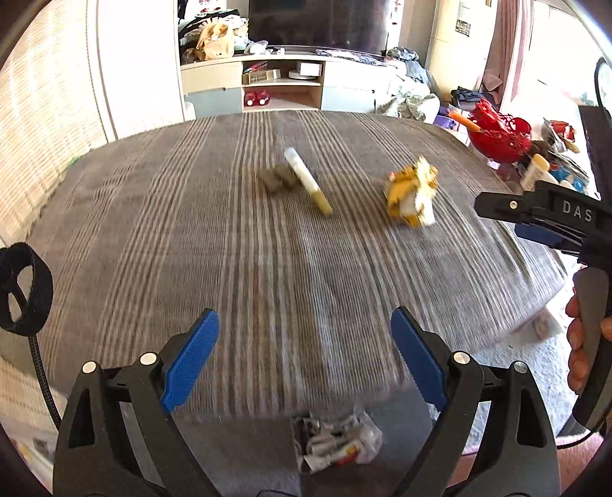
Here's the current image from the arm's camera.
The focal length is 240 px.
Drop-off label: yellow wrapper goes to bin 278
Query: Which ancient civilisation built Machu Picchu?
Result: The Inca
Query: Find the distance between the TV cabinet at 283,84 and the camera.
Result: Approximately 1.235 m
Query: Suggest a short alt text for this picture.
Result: Robot grippers facing a striped tabletop with small items
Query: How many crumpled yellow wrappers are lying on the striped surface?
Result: There is one crumpled yellow wrapper on it.
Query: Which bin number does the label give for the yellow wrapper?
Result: The label gives bin 278.
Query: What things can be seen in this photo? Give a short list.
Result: Striped cloth, crumpled wrapper, pale stick, red bowl, television, cabinet, black grippers
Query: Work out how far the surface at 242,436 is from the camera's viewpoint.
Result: Approximately 0.113 m
